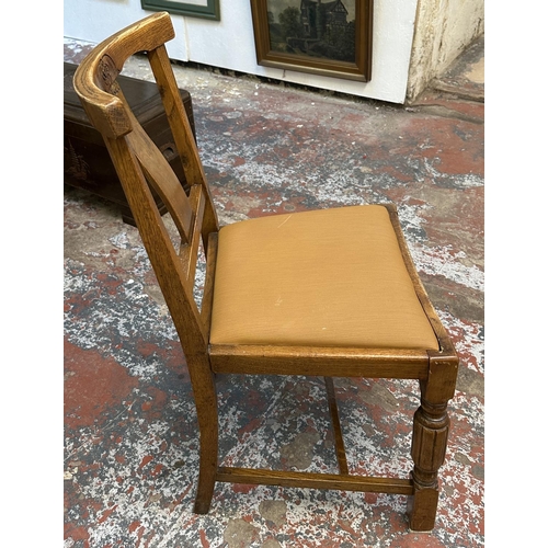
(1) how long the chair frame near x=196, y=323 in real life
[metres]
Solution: 0.99 metres
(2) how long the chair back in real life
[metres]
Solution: 0.55 metres
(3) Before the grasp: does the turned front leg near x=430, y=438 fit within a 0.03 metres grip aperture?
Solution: no
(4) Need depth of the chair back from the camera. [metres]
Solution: 1.56 metres
